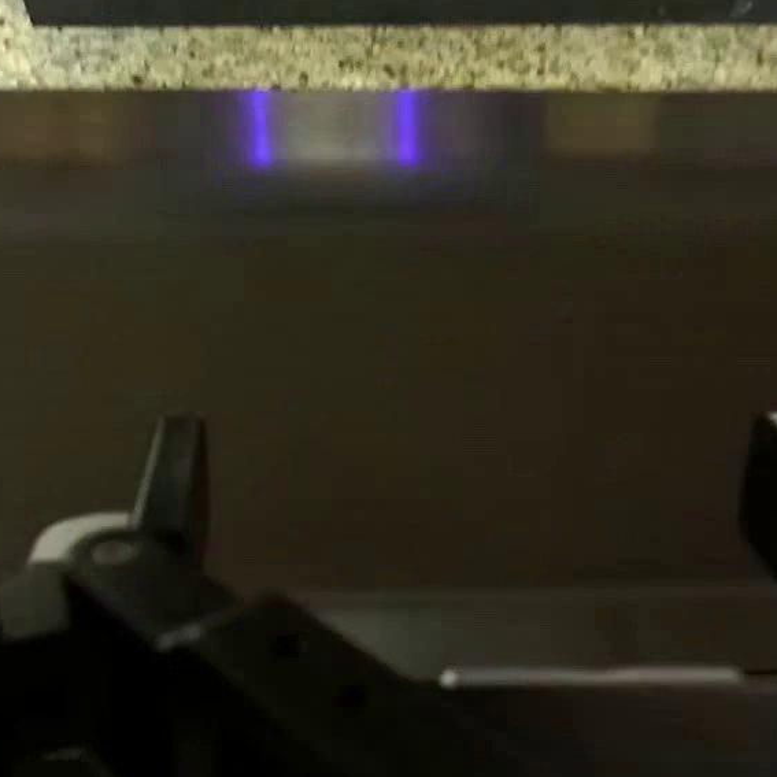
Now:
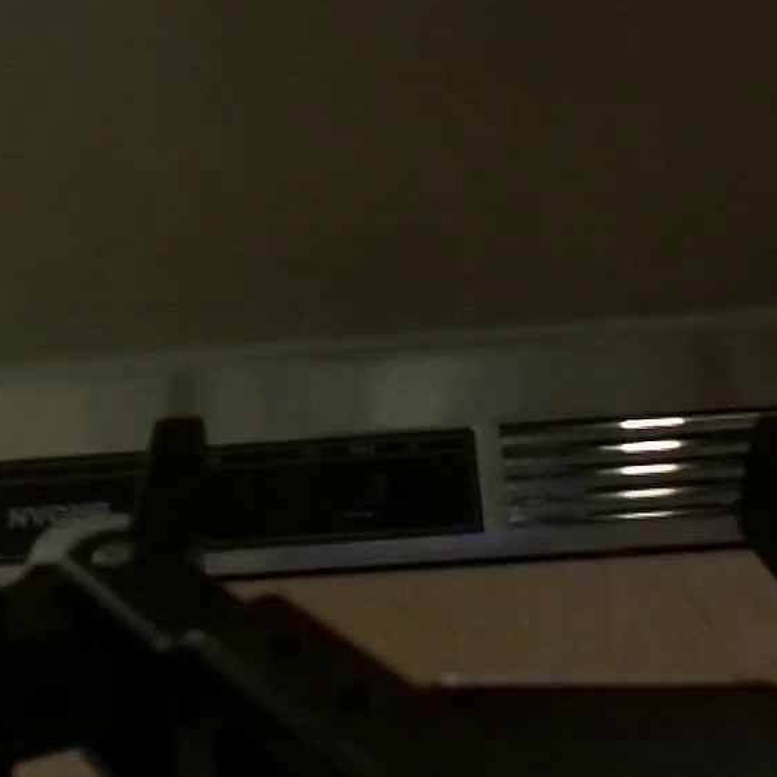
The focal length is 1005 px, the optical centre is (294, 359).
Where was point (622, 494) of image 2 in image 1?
hidden
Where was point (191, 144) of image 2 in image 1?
[213, 427]
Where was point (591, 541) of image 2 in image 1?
out of view
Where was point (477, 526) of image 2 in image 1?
out of view
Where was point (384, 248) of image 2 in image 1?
[363, 523]
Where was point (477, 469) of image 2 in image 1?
hidden
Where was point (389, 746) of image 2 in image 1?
on the gripper
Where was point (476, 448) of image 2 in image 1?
hidden
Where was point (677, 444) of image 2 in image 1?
hidden
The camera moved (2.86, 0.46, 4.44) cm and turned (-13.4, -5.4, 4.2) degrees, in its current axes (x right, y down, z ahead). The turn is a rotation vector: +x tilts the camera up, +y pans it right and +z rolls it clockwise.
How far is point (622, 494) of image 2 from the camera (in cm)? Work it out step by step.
Match in image 1: hidden, so can't triangulate
Depth ≈ 27.9 cm
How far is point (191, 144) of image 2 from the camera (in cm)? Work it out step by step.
Match in image 1: (213, 427)
Lens distortion: small
With the camera's turn undone = (213, 427) rotated by (13.4, 5.4, -4.2) degrees = (304, 193)
Parallax in x = 304 - 191 = 113 px
Pixels from centre = 304 - 294 = 10 px
Depth = (focal length · move right - pixels from centre · move ahead) / parallax = (1005 · 2.86 - 10 · 4.44) / 113 = (2874.3 - 44.4) / 113 = 2829.9 / 113 = 25.0 cm
